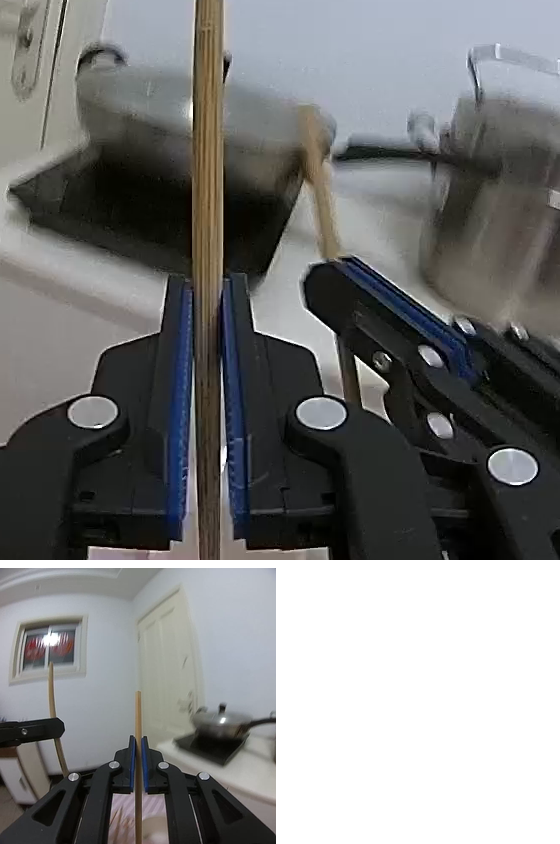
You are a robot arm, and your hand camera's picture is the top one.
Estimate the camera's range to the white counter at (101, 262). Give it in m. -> 0.604
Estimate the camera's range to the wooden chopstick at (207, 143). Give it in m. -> 0.110
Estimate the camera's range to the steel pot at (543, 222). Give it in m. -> 0.605
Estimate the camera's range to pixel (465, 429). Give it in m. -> 0.148
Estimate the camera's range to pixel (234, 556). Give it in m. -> 0.275
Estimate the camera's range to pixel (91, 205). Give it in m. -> 0.615
